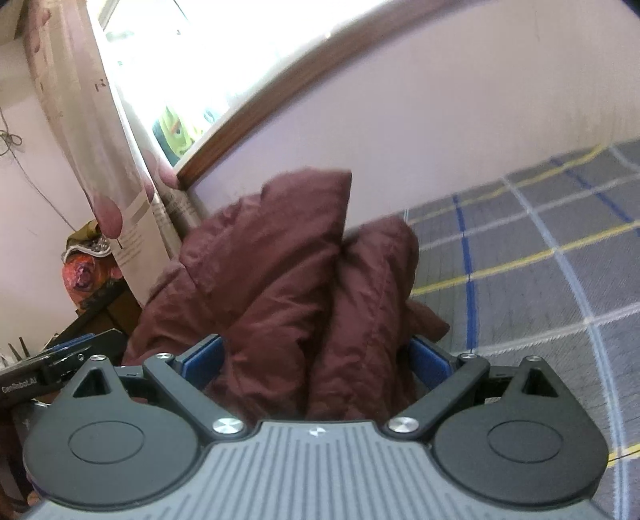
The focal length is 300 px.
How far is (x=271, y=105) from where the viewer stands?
1.890 ft

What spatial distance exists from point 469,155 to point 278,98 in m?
0.41

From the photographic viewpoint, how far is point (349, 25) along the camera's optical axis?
1.324 feet

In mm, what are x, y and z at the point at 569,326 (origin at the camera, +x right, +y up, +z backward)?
(181, -40, -161)

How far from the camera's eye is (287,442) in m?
0.05

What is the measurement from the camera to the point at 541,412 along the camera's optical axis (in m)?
0.05

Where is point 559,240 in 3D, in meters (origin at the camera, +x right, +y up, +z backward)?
(0.251, 0.034, -0.243)

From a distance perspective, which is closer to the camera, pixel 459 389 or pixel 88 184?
pixel 459 389

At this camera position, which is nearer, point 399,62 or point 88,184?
point 399,62

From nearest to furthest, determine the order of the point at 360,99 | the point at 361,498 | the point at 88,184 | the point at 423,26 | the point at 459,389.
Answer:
the point at 361,498 → the point at 459,389 → the point at 423,26 → the point at 360,99 → the point at 88,184

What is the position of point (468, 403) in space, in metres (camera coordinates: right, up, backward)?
(0.041, -0.037, -0.071)

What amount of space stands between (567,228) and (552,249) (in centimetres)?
4.4

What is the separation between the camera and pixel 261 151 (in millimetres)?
655

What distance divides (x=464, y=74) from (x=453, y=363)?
1.618 ft

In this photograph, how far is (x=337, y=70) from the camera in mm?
473

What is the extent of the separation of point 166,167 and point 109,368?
92.5 centimetres

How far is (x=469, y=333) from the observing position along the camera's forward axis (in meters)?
0.23

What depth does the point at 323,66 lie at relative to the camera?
18.83 inches

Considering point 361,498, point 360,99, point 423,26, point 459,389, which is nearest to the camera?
point 361,498

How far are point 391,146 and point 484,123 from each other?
18.1 centimetres

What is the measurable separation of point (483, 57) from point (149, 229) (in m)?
0.91

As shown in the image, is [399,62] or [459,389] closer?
[459,389]

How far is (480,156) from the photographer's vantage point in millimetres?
440
